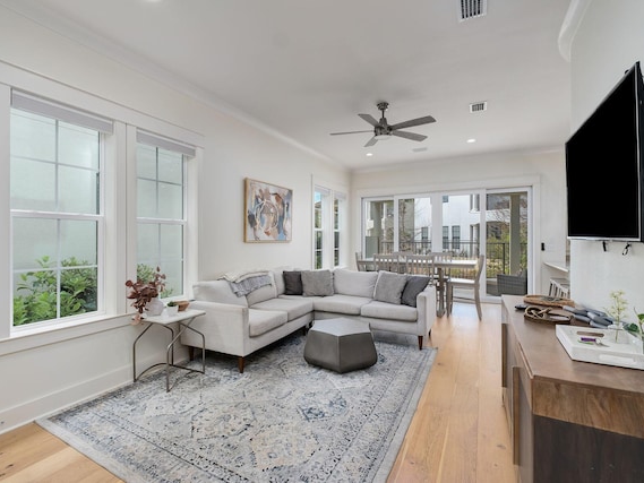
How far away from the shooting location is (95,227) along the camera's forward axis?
2.62m

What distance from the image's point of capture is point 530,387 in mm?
1178

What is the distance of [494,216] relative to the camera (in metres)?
6.29

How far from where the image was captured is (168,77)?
3.05m

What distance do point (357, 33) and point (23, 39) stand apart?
91.4 inches

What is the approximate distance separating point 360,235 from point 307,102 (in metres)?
4.08

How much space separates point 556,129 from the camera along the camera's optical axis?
4.80m

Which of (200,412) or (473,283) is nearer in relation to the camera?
(200,412)

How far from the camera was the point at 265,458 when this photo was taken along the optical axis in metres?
1.78

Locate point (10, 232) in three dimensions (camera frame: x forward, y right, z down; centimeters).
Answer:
(208, -208, -6)

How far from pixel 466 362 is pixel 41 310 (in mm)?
3688

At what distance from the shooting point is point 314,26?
2.41 meters

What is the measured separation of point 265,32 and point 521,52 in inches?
84.0

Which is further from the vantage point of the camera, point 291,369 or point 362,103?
point 362,103

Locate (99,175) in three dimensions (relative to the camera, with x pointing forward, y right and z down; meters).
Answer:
(2.65, -1.88, -0.55)

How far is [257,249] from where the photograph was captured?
4.44 metres

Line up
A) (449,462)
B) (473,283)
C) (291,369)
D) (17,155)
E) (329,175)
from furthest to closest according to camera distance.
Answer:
(329,175)
(473,283)
(291,369)
(17,155)
(449,462)

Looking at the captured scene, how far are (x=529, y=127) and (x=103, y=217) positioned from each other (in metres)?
5.33

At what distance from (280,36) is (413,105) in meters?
1.94

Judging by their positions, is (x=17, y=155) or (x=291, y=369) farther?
(x=291, y=369)

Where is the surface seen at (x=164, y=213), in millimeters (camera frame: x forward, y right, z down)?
(3235, -1602, -287)

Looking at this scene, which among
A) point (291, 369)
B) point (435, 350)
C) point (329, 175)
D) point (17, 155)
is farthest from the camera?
point (329, 175)

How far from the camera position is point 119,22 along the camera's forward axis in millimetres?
2312
